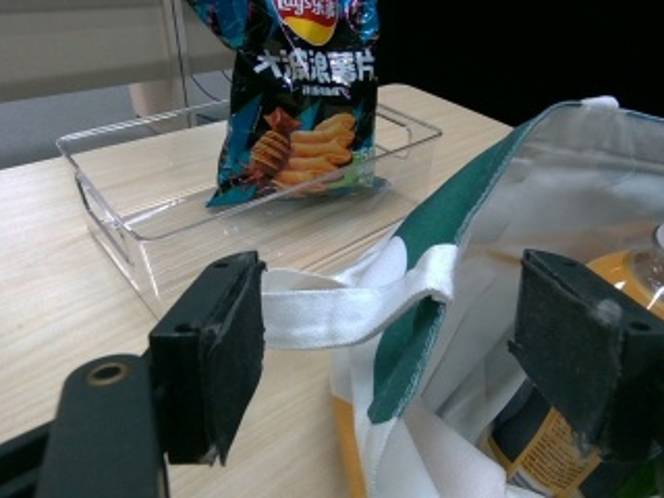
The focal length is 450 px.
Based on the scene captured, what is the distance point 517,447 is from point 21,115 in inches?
96.13

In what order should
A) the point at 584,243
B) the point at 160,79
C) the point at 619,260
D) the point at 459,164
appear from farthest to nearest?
the point at 160,79, the point at 459,164, the point at 584,243, the point at 619,260

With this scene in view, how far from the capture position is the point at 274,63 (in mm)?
329

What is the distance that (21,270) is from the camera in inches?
13.10

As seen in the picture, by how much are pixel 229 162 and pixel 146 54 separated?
4.604 ft

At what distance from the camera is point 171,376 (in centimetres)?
7.0

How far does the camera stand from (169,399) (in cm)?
7.0

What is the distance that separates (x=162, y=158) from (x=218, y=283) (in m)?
0.370

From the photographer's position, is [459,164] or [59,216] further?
[459,164]

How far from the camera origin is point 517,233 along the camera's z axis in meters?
0.298

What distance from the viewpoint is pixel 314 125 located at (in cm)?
34.9

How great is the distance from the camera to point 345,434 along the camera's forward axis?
201mm

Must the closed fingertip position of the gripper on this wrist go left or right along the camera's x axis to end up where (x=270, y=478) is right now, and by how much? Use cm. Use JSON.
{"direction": "left", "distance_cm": 4.6}

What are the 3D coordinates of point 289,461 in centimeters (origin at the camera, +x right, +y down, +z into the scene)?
(-2.2, 10.9, 23.2)

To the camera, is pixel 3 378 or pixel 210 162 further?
pixel 210 162

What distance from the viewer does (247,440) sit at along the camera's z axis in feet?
0.787

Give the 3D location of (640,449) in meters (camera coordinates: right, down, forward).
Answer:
(0.049, 0.032, 0.069)

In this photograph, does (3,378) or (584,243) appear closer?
(3,378)

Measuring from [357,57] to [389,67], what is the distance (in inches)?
46.55

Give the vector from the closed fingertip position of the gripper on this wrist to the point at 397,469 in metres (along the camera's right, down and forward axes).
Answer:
(0.007, 0.069, 0.042)

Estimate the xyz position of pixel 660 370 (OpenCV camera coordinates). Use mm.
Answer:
(50, 18, 66)

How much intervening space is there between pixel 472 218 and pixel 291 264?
0.656 ft

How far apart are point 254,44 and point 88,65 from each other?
1.385m

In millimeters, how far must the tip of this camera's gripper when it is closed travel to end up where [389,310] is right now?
37

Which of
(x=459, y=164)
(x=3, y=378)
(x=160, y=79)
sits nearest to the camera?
(x=3, y=378)

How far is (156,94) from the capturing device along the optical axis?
180.7cm

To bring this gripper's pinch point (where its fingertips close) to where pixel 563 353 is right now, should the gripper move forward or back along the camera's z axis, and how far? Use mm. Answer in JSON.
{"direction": "back", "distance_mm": 31}
